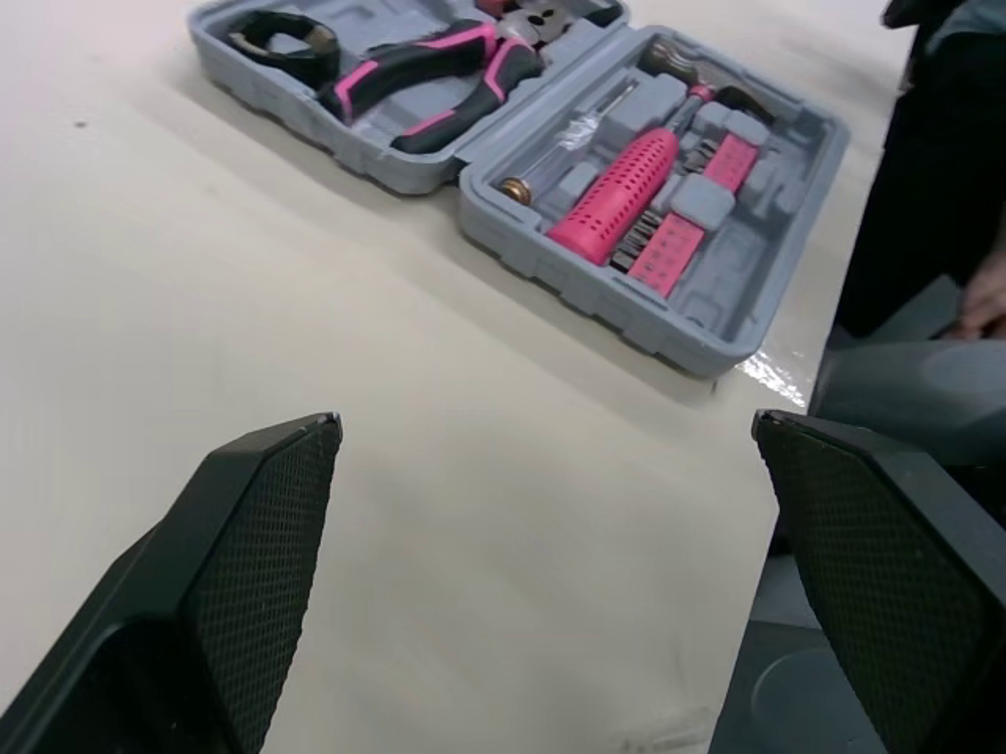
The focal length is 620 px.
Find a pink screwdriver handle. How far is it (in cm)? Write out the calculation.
Pixel: (623, 192)
Opposite edges: (600, 175), (641, 213)
Size in pixels = sqrt((641 - 600)^2 + (213 - 175)^2) = 56 px
True size: about 2.2 cm
Depth = focal length * true size / size in pixels = 620 * 2.2 / 56 = 24.4 cm
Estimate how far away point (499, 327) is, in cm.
21.4
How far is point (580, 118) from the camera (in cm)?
26.7
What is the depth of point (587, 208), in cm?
22.8
